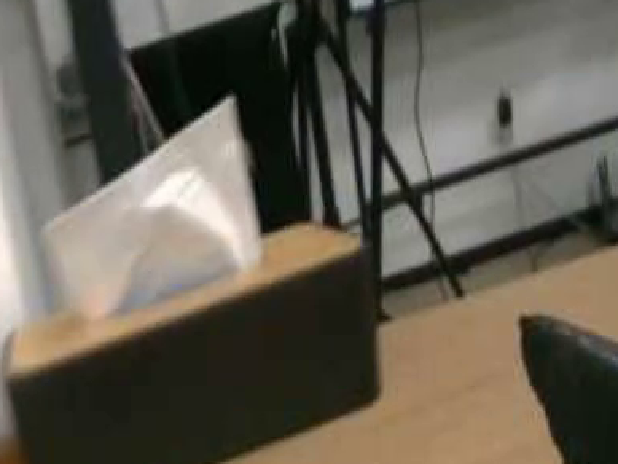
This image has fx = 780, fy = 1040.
front-most of the spot at pixel (338, 305), the spot at pixel (465, 58) = The spot at pixel (338, 305).
front-most of the spot at pixel (429, 389), the spot at pixel (497, 209) = The spot at pixel (429, 389).
front-most of the spot at pixel (257, 276), the spot at pixel (526, 169) = The spot at pixel (257, 276).
distance camera to the spot at pixel (467, 279) = 2.8m.
d(the spot at pixel (338, 305), the spot at pixel (467, 279)) = 2.3m.
